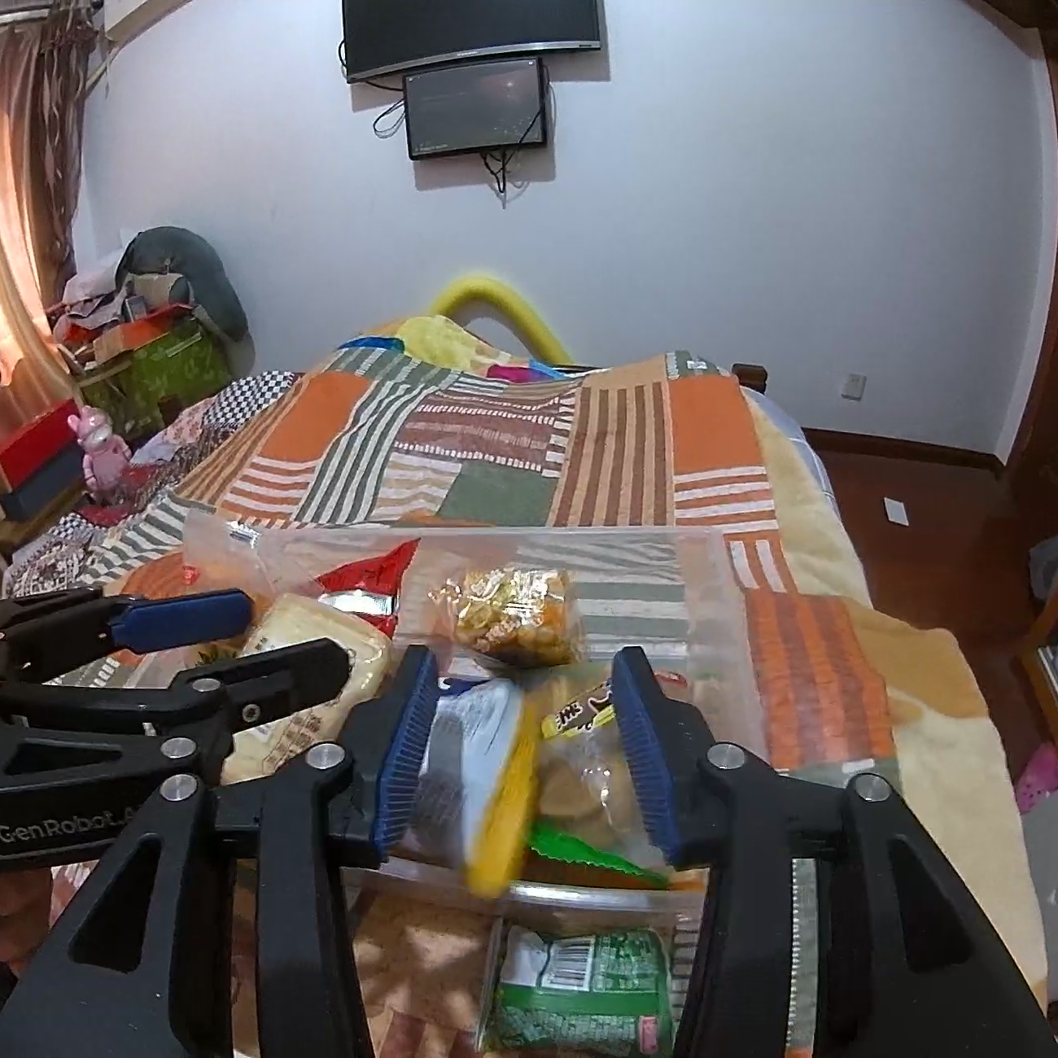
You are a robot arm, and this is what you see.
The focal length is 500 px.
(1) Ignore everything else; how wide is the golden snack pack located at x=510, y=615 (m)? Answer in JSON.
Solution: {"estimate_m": 0.051}
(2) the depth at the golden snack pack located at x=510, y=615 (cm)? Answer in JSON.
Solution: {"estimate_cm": 18.9}
